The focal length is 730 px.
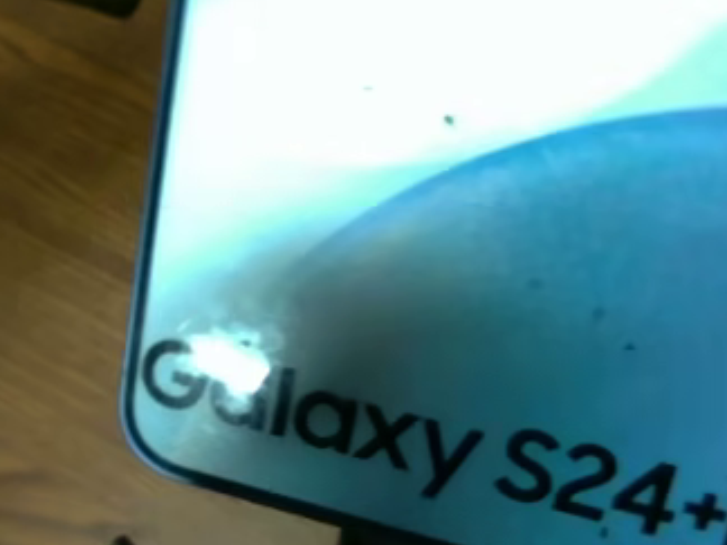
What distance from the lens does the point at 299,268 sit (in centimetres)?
7.7

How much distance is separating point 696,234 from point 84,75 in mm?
285

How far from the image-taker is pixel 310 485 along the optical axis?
77 millimetres

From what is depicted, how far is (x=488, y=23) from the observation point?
0.073 m

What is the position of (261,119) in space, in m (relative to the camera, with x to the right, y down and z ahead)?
(-0.011, -0.016, 0.076)

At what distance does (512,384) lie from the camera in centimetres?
7.4

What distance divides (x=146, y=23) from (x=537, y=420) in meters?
0.279

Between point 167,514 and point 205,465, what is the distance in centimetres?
20.9

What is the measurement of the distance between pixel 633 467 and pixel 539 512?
0.033 ft

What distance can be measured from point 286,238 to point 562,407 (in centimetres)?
3.3

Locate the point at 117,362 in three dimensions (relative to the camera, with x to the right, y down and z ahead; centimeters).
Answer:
(-9.7, 3.5, 27.9)

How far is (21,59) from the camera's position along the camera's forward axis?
0.305 meters

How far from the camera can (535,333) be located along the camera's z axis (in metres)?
0.074

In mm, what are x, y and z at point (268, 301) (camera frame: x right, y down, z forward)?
(-10, 3, 77)

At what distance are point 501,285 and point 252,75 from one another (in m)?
0.033

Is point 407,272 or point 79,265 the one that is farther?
point 79,265

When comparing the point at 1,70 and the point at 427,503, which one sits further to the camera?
the point at 1,70

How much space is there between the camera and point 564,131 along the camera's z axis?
73 mm

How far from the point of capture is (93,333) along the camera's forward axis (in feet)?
0.924

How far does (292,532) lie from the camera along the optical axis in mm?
263
